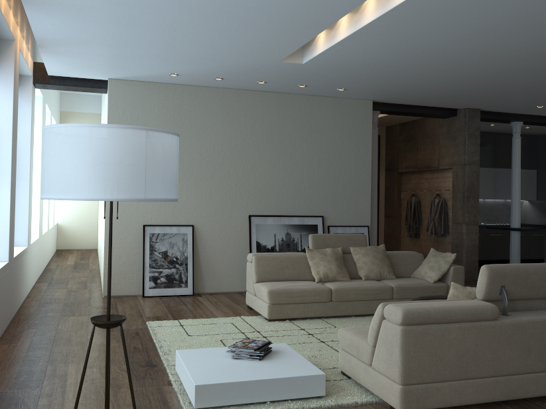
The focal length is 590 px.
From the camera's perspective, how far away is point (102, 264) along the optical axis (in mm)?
8968

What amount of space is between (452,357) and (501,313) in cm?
66

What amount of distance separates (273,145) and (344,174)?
4.10ft

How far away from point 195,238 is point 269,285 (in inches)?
81.7

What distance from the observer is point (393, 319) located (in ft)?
12.5

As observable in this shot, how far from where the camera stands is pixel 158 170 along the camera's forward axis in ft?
9.80

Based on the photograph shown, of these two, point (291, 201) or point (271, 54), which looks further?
point (291, 201)

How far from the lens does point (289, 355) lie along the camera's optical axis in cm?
454

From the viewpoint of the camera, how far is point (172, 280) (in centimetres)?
829

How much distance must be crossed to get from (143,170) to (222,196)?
5.71 metres

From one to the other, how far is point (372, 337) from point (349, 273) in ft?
10.9

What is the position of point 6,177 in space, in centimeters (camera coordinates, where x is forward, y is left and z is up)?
(625, 277, 28)

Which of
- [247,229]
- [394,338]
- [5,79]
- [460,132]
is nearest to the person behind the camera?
[394,338]

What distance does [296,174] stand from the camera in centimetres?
895

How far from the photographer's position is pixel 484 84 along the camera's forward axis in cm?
784

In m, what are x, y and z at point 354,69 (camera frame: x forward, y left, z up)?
(7.18, -1.01, 1.66)

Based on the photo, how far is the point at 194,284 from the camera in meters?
8.53

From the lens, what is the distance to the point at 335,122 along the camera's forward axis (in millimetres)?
9126

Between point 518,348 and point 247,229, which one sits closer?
point 518,348

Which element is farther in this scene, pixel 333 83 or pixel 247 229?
pixel 247 229

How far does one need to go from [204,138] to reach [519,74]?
4343 millimetres

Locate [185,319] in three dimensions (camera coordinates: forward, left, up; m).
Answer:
(6.62, 0.97, -1.28)

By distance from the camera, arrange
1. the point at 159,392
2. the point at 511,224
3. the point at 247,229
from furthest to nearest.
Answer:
the point at 511,224 > the point at 247,229 > the point at 159,392
